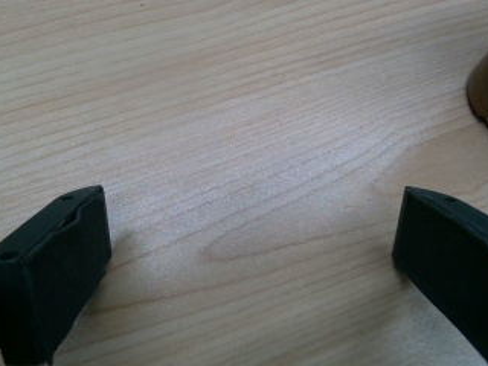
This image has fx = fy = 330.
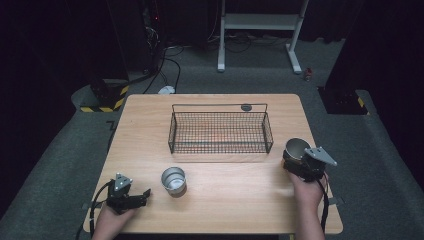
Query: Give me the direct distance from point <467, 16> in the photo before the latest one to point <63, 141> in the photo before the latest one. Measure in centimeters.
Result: It's about 18.8 centimetres.
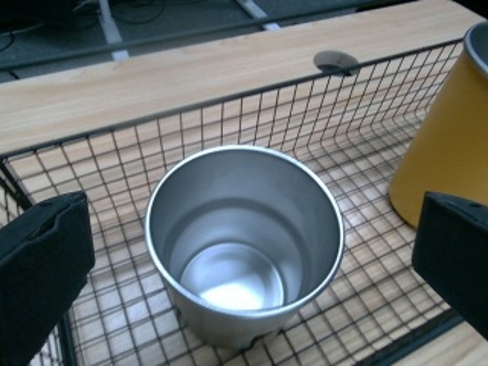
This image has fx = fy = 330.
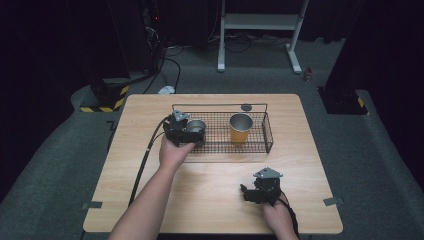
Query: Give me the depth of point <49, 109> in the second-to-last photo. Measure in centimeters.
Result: It's 27.6 centimetres away.
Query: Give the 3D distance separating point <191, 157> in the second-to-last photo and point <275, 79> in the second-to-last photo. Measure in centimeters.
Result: Roughly 21.3 centimetres.
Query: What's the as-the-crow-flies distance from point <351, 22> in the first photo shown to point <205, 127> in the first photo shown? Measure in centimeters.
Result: I'd say 9.0 centimetres.
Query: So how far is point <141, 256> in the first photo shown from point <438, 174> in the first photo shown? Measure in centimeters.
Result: Close to 10.4 centimetres.
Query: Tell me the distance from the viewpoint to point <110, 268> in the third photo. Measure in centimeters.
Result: Roughly 19.6 centimetres from the viewpoint.
